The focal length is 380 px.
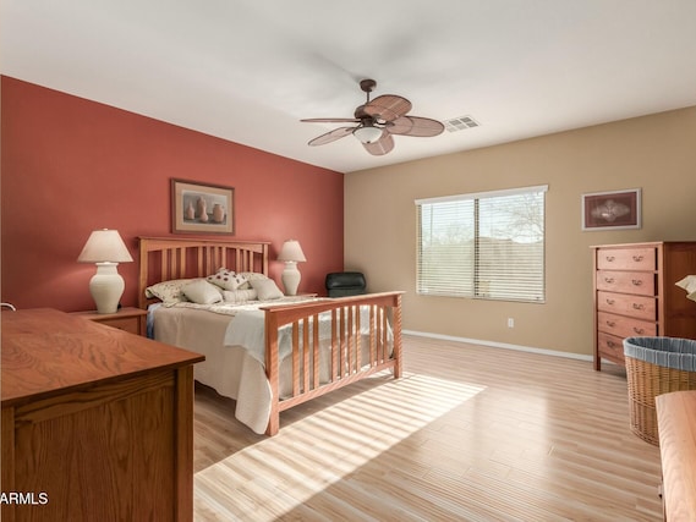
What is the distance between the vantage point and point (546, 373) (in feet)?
11.7

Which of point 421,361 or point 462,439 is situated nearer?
point 462,439

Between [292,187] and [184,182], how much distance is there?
1579 mm

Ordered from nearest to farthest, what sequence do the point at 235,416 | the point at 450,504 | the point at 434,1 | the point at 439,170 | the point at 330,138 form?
the point at 450,504 → the point at 434,1 → the point at 235,416 → the point at 330,138 → the point at 439,170

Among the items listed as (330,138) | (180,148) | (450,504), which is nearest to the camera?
(450,504)

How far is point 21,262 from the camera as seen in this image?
9.82 ft

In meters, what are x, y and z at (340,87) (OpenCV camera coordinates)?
(-0.06, -1.41, 3.05)

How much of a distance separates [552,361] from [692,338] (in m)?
1.29

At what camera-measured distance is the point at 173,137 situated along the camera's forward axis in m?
3.94

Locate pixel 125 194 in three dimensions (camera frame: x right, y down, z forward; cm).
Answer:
(-210, -62, 359)

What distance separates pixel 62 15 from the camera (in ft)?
7.13

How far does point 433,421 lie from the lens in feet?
8.38

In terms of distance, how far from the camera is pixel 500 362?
3.97m

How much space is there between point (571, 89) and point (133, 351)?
358 cm

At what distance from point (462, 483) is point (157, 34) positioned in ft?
10.2

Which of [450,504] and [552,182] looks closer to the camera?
[450,504]

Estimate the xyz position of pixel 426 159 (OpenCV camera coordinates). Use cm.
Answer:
(110, -142, 524)

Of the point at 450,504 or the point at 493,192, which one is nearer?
the point at 450,504

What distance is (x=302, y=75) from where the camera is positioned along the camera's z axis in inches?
113

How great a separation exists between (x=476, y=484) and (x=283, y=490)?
0.95 m

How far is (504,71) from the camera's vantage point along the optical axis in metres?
2.78

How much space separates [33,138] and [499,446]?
13.4 ft

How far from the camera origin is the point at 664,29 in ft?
7.45
